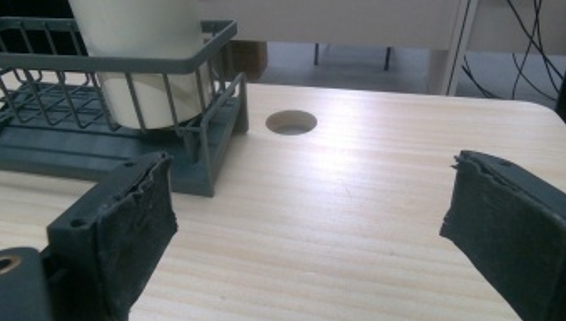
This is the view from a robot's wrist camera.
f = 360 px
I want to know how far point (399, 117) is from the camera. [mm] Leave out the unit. 358
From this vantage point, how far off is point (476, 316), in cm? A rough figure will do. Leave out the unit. 19
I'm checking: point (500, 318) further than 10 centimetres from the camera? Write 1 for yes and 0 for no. 1
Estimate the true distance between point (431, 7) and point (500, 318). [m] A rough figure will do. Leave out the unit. 1.41
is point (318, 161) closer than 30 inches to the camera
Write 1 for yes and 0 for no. 1
